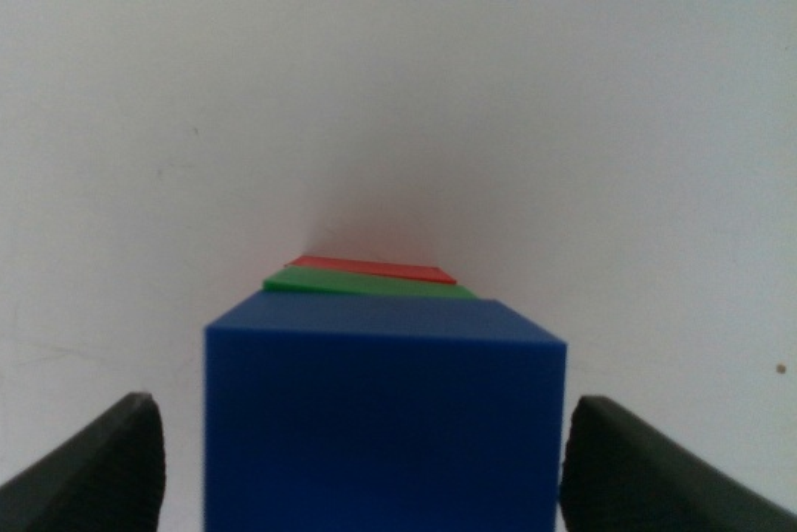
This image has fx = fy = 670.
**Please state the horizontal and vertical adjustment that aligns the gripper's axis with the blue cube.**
0.003 m right and 0.015 m up

